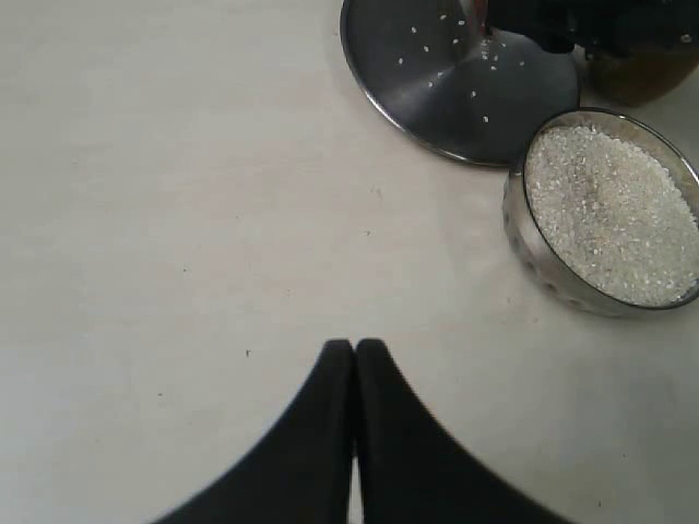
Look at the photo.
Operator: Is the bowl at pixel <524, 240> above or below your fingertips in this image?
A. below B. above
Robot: B.
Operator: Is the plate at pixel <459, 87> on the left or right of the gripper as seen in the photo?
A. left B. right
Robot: B.
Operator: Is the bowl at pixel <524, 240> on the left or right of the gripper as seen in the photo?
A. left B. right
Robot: B.
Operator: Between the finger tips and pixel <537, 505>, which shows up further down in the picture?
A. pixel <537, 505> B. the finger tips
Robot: A.
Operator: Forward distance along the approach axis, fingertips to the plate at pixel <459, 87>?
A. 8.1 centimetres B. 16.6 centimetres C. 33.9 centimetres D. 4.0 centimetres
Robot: C.
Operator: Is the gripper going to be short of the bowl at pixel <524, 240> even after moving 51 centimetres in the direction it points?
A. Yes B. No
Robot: B.
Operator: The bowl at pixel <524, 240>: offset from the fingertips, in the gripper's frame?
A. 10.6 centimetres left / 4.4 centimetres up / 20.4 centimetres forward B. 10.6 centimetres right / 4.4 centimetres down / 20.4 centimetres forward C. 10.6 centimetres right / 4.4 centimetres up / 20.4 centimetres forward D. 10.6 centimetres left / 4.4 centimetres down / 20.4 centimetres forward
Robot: B.
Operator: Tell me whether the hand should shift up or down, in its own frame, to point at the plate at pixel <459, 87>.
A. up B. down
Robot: A.
